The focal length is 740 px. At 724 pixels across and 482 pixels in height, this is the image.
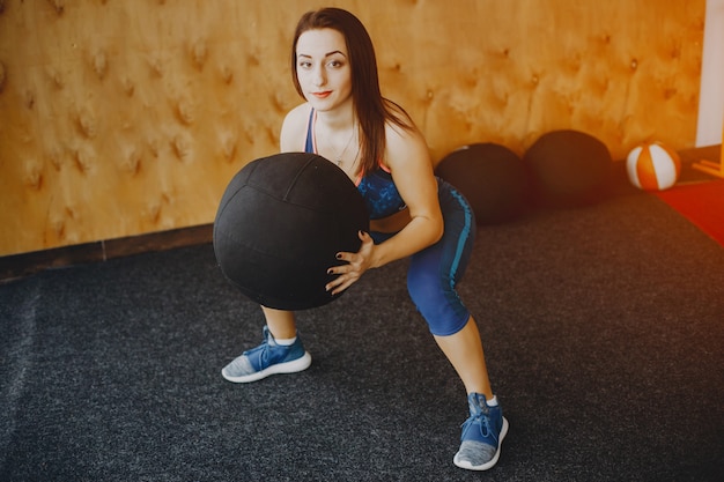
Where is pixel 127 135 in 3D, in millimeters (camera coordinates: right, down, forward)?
(-1037, -466, 3256)

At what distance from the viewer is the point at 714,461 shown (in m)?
1.86

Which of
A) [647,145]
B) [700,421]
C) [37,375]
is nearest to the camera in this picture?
[700,421]

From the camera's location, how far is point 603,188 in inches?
135

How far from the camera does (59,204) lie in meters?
3.28

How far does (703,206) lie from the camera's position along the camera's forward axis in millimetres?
3406

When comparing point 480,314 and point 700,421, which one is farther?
point 480,314

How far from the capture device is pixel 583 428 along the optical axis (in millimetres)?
2033

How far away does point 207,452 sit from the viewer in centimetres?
205

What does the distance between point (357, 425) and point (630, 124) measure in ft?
7.92

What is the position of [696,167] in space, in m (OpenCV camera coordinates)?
(1.71, -0.38, 3.75)

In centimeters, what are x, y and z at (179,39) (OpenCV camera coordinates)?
(-78, -87, 316)

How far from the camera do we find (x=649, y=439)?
6.44ft

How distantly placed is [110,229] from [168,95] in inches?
26.7

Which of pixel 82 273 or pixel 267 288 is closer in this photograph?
pixel 267 288

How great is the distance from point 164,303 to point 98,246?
2.16 feet

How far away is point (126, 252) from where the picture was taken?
343cm

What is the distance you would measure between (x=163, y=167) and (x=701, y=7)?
2.69 metres

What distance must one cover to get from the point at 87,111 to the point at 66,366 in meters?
1.19

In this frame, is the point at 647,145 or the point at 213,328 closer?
the point at 213,328

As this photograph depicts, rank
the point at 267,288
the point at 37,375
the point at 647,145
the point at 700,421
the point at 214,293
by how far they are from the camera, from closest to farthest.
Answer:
the point at 267,288, the point at 700,421, the point at 37,375, the point at 214,293, the point at 647,145

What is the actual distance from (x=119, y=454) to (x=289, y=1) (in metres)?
2.03

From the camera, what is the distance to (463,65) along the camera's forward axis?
11.5 ft
